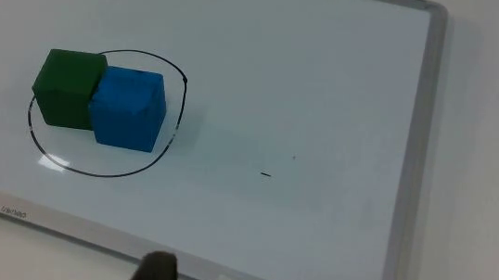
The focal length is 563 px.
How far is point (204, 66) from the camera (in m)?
0.555
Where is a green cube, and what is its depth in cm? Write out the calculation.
Pixel: (69, 89)
Edges: (56, 127), (76, 52)
Apparent size = √((76 − 56)² + (127 − 52)²) = 78 px
Physical size ≈ 6.8 cm
Depth = focal length × physical size ÷ apparent size = 563 × 6.8 ÷ 78 = 49.1 cm
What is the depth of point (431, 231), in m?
0.436
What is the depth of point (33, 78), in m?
0.549
